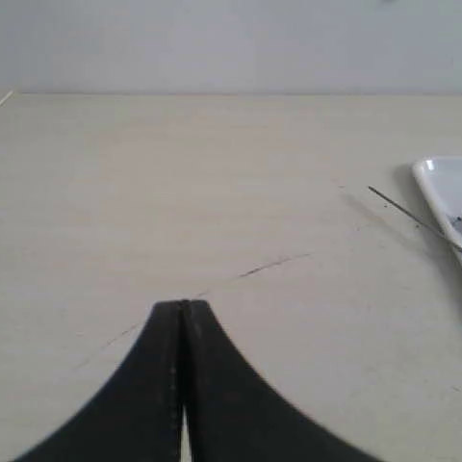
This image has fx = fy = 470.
Tell me which way, left or right, the TCP should go for the tray at (450,188).
=> Right
